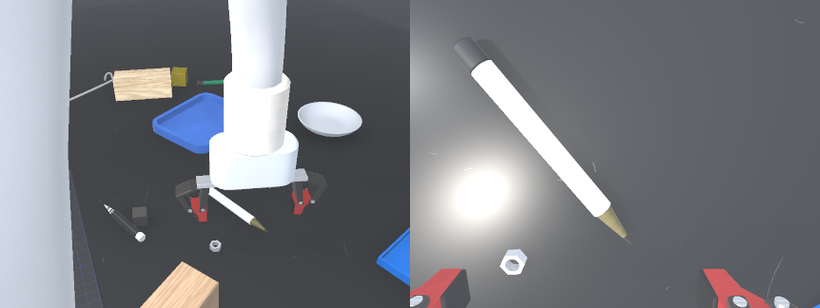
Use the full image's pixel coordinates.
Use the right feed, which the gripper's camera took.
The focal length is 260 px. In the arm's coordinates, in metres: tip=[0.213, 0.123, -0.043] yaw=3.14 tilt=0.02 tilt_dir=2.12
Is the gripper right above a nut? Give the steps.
Nut: pixel (511, 266)
Spot straight below the gripper: (586, 234)
Gap right in the picture: about -0.047 m
Gap up in the picture: about -0.020 m
Picture right, in the arm's axes = (cos(yaw), sin(yaw)) = (cos(3.14), sin(3.14)) = (-1.000, 0.002)
Picture up, in the arm's axes = (-sin(yaw), cos(yaw)) = (-0.002, -1.000)
Move = gap right * picture right + gap up * picture up = -0.047 * (-1.000, 0.002) + (-0.020) * (-0.002, -1.000) = (0.047, 0.020) m
New position = tip + move = (0.213, 0.123) + (0.047, 0.020) = (0.260, 0.143) m
Distance to move = sqrt(0.047^2 + 0.020^2) = 0.051 m
Lined up (within 0.02 m)? 0.051 >= 0.02, so no
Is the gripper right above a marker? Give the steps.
Marker: pixel (535, 131)
Spot straight below the gripper: (586, 234)
Gap right in the picture: about -0.023 m
Gap up in the picture: about 0.065 m
Picture right, in the arm's axes = (cos(yaw), sin(yaw)) = (cos(3.14), sin(3.14)) = (-1.000, 0.002)
Picture up, in the arm's axes = (-sin(yaw), cos(yaw)) = (-0.002, -1.000)
Move = gap right * picture right + gap up * picture up = -0.023 * (-1.000, 0.002) + 0.065 * (-0.002, -1.000) = (0.023, -0.065) m
New position = tip + move = (0.213, 0.123) + (0.023, -0.065) = (0.236, 0.058) m
Distance to move = sqrt(0.023^2 + (-0.065)^2) = 0.069 m
Lined up (within 0.02 m)? 0.069 >= 0.02, so no
